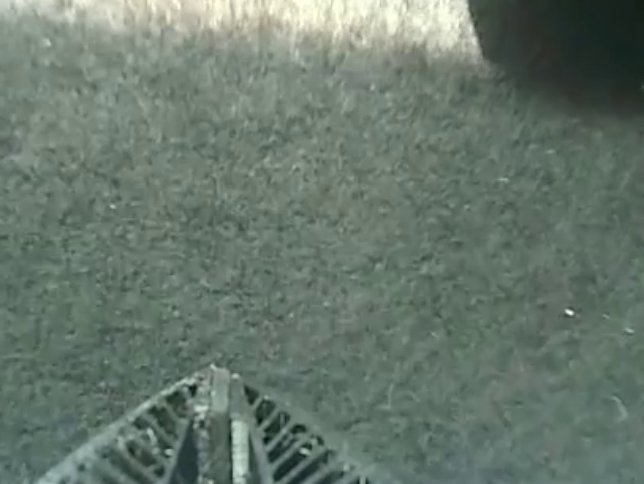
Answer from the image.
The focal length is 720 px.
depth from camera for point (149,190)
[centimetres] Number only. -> 14.7
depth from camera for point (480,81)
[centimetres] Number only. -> 15.9
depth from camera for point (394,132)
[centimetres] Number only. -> 15.5
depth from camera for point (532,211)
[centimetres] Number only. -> 15.6
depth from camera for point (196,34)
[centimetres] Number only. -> 15.3
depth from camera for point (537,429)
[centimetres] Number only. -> 14.9
